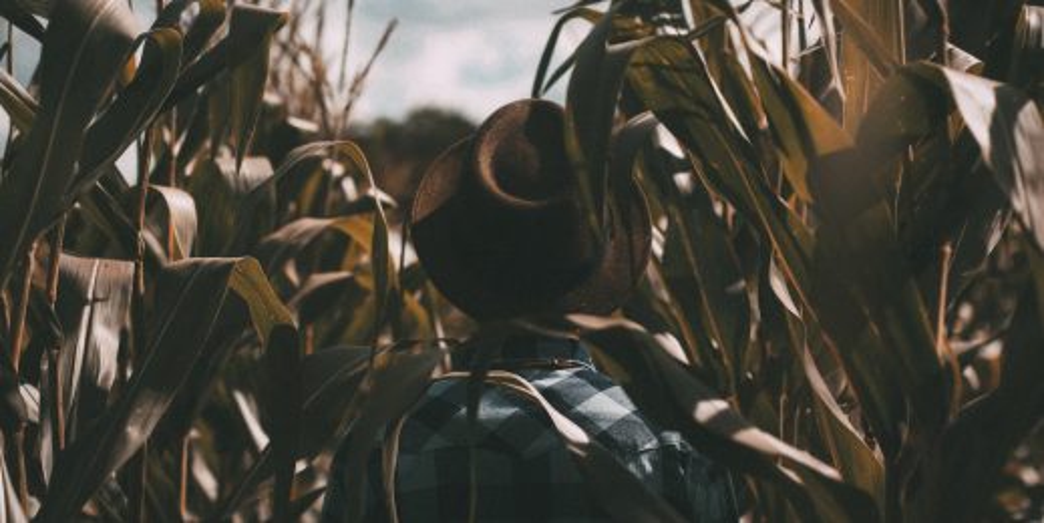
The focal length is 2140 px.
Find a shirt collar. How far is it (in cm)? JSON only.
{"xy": [532, 353], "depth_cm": 289.4}
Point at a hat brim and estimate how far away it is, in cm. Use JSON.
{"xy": [483, 296], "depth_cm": 281.4}
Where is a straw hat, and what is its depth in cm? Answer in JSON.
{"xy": [524, 224], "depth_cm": 275.1}
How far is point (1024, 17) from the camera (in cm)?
269.2
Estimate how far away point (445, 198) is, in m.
2.87
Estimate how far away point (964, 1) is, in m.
2.72
